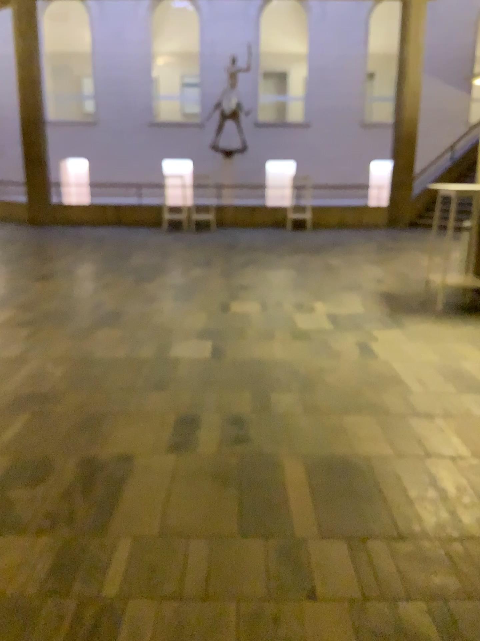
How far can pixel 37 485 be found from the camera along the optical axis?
2375 mm

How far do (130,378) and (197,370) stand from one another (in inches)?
18.2

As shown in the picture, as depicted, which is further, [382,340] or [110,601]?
[382,340]

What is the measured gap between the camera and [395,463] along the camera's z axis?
8.46ft

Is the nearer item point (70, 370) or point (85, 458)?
point (85, 458)

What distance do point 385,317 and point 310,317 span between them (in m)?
0.69

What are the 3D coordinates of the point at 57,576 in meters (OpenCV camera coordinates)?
(-0.62, 0.89, 1.85)

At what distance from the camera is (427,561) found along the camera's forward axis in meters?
1.94

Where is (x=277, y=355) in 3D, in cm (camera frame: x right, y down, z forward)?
(29, 31, 403)

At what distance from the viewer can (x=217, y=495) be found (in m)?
2.31

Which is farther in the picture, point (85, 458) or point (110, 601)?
point (85, 458)

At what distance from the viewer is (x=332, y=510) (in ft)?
7.29

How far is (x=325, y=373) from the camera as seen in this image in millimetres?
3707

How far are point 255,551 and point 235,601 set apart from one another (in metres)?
0.25

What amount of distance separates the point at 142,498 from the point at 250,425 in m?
0.82

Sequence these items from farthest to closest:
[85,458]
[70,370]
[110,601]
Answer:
[70,370], [85,458], [110,601]

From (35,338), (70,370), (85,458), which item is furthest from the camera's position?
(35,338)

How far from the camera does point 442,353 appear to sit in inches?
162

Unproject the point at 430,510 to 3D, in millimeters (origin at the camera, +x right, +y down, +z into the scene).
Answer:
(781, 806, 2223)

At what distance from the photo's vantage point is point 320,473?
98.1 inches

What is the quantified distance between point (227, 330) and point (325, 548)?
108 inches

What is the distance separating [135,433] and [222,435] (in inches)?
18.1

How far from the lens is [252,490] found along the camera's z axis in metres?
2.35
